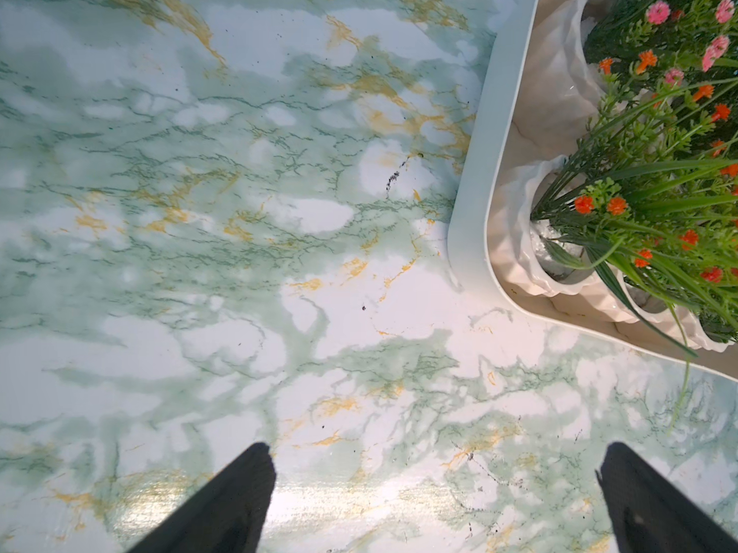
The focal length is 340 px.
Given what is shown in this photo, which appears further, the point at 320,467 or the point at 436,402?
the point at 436,402

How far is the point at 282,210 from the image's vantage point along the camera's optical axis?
0.244 meters

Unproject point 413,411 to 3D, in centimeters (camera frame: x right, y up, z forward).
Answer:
(3.7, -9.8, 26.7)

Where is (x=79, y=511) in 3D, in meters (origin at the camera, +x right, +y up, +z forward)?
(-0.153, -0.120, 0.223)

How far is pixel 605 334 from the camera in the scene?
21.6cm

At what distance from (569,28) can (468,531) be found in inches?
14.53

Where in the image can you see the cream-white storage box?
[476, 192]

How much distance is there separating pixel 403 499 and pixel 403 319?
13.0 cm

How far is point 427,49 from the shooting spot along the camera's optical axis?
26.7cm

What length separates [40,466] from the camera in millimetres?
219

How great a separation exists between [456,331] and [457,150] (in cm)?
14.2

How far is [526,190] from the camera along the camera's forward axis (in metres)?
0.193

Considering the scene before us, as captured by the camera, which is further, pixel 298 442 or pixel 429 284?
pixel 429 284

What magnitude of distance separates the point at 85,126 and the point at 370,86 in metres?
0.171

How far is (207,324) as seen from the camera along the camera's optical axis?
0.235 m

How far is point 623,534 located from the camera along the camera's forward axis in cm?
7.6

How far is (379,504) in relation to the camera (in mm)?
261

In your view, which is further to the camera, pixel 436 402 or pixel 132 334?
pixel 436 402
